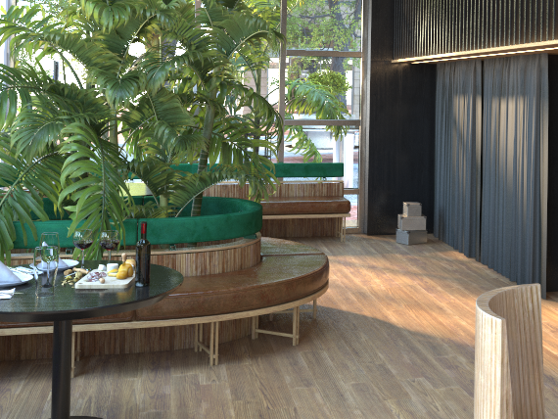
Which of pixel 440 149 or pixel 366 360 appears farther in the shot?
pixel 440 149

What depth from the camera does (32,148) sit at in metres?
5.65

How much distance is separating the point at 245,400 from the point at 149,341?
114cm

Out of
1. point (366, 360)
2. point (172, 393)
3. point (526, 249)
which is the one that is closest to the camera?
point (172, 393)

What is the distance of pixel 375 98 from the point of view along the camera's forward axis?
10070mm

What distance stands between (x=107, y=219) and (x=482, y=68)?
4.53 m

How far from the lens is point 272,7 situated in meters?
10.0

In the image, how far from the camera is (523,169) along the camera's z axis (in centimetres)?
740

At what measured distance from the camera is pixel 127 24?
610 centimetres

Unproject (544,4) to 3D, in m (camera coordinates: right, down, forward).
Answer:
(1.85, -1.42, 5.81)

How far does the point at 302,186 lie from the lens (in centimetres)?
1016

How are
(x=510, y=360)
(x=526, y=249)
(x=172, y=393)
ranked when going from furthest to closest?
1. (x=526, y=249)
2. (x=172, y=393)
3. (x=510, y=360)

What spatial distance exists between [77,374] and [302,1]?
19.0ft

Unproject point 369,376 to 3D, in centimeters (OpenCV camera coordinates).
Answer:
(55, 98, 532)

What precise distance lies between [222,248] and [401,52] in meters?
4.56

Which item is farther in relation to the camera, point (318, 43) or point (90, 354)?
point (318, 43)

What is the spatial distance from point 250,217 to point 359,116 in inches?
176

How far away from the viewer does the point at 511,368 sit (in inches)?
99.3

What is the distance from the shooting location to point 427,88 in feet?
33.2

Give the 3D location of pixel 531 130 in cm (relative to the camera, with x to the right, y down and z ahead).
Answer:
(214, -65, 721)

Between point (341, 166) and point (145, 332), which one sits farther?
point (341, 166)

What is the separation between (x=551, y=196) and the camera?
7.23m

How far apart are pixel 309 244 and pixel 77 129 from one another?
448 cm
